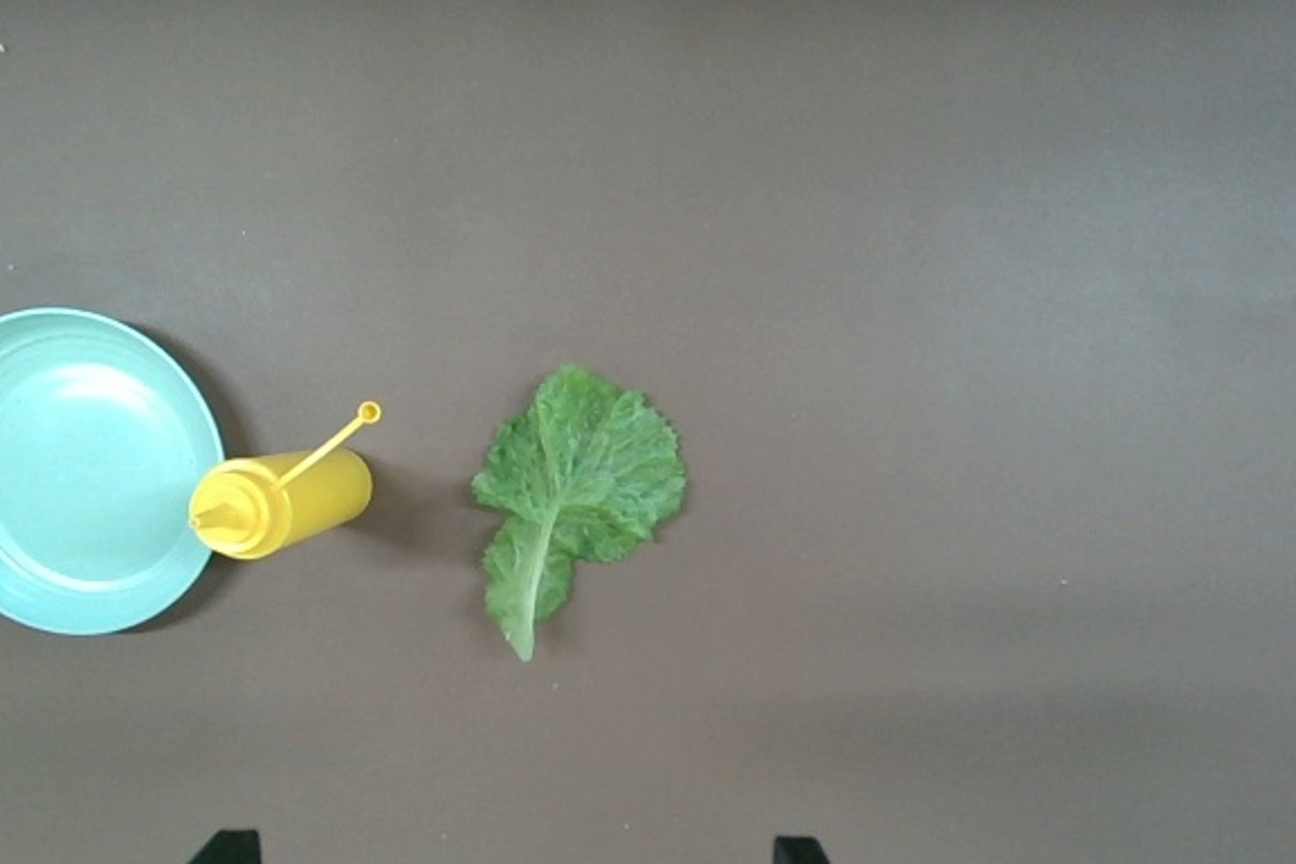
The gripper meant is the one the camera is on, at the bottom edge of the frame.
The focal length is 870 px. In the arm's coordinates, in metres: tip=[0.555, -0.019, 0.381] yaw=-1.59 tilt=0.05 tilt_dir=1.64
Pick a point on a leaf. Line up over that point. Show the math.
Leaf: pixel (585, 474)
Where the gripper would land: (590, 562)
Offset right in the image: about -0.001 m
Offset up in the image: about 0.055 m
Image right, in the arm's axes = (cos(yaw), sin(yaw)) = (cos(-1.59), sin(-1.59)) = (-0.019, -1.000)
Image up, in the arm's axes = (-sin(yaw), cos(yaw)) = (1.000, -0.019)
Move = offset right * image right + offset up * image up = -0.001 * (-0.019, -1.000) + 0.055 * (1.000, -0.019) = (0.055, 0.000) m
Target = tip + move = (0.555, -0.019) + (0.055, 0.000) = (0.610, -0.019) m
Length of the move = sqrt(0.055^2 + 0.000^2) = 0.055 m
Already lined up (within 0.02 m)? 0.055 >= 0.02, so no
